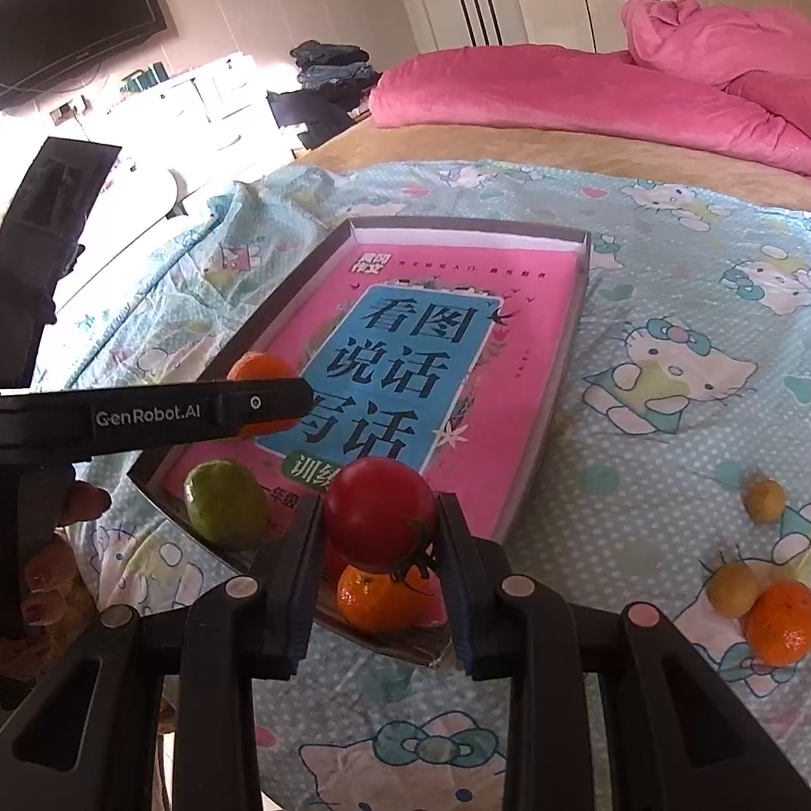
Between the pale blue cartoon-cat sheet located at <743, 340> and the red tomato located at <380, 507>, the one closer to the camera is the red tomato.
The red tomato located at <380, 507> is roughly 0.030 metres across.
